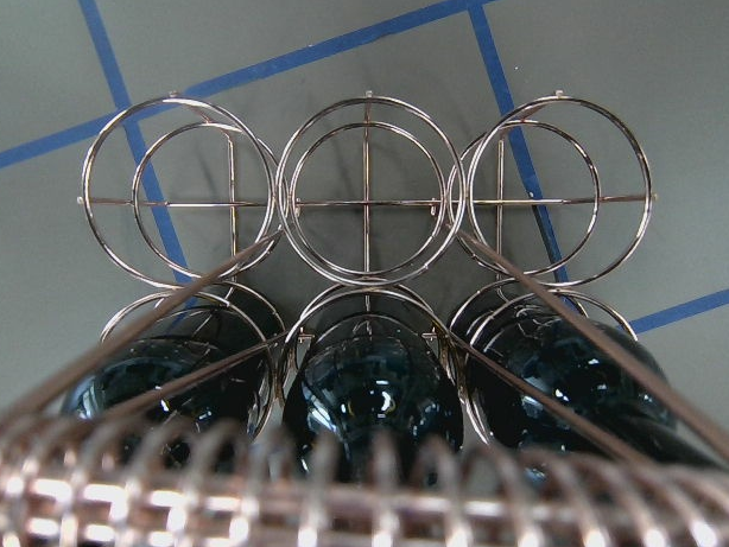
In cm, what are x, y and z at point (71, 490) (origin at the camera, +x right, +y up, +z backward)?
(-6.3, -4.7, -11.8)

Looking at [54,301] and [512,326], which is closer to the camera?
[512,326]

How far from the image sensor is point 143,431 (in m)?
0.181

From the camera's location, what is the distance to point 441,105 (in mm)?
355

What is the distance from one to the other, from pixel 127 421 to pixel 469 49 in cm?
29.6

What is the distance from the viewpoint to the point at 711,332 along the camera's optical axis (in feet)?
1.204

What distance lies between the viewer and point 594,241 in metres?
0.361

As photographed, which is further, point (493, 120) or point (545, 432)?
point (493, 120)

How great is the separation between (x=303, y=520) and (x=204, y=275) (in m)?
0.261

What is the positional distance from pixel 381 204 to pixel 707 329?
235 mm

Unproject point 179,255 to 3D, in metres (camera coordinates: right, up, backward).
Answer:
(-0.122, 0.012, -0.363)

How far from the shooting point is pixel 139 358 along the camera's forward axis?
8.33 inches

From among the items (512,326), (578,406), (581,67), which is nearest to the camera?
(578,406)

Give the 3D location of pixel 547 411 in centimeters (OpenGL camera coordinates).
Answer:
(6.5, -4.9, -19.4)

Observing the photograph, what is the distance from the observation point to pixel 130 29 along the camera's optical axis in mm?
350

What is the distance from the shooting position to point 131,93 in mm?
354

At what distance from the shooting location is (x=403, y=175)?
358mm

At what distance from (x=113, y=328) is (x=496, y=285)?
0.831 ft

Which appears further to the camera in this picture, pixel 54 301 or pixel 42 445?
pixel 54 301

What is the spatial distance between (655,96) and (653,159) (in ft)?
0.133

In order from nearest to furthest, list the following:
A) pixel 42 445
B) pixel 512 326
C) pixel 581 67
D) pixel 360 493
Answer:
1. pixel 360 493
2. pixel 42 445
3. pixel 512 326
4. pixel 581 67

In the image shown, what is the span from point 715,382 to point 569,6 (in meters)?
0.269

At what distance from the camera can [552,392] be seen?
19.7 cm
